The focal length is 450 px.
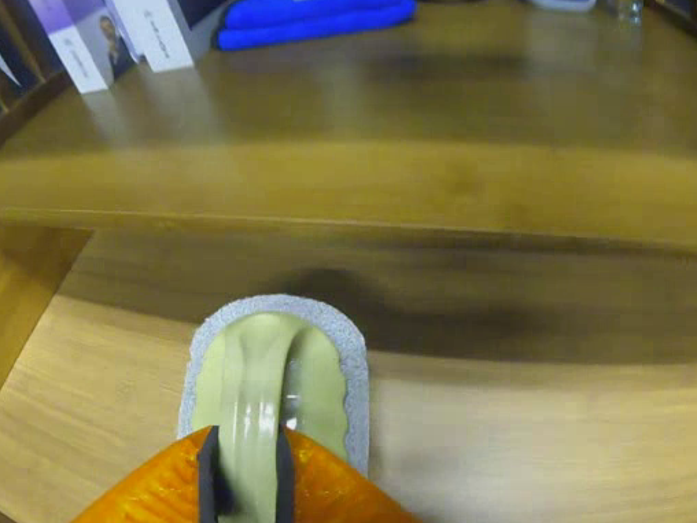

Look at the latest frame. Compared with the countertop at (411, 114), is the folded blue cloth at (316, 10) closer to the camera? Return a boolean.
False
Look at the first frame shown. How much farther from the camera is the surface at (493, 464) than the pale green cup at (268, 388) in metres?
0.05 meters.
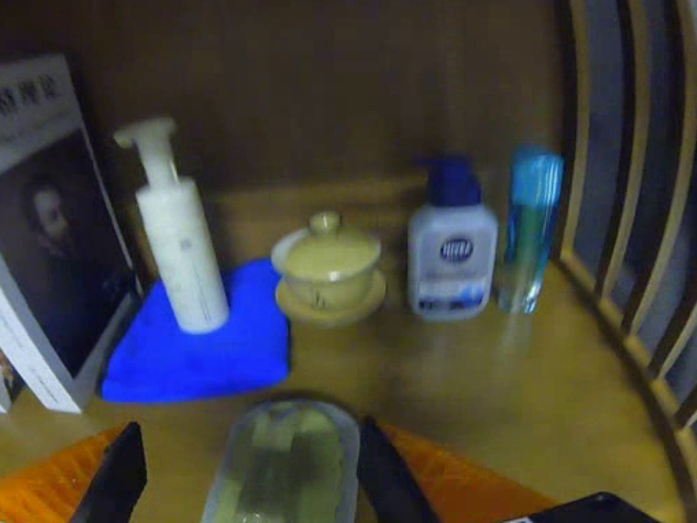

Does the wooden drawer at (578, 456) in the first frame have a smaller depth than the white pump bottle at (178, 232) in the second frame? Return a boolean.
True
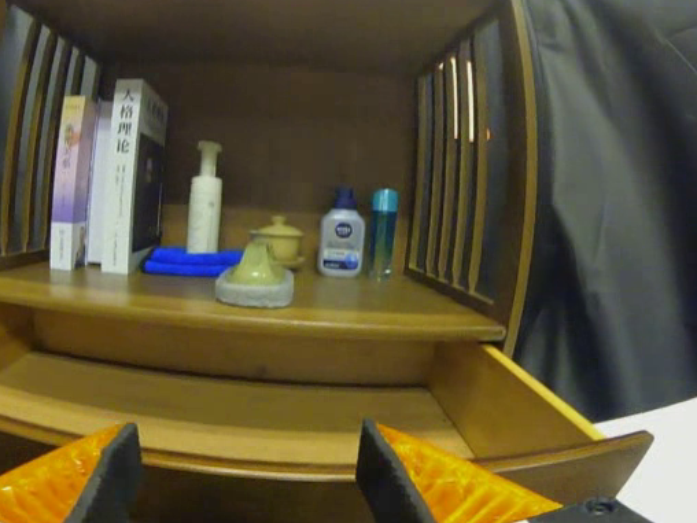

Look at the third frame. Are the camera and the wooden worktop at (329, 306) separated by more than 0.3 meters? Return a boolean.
True
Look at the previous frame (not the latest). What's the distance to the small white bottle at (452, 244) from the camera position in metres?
0.29 meters.
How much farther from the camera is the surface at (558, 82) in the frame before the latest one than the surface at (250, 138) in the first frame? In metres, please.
0.12 meters.
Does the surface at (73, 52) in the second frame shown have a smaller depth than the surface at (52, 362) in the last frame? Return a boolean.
True
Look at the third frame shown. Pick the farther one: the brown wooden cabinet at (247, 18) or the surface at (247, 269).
The brown wooden cabinet at (247, 18).
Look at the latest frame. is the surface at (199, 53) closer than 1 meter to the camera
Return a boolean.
True
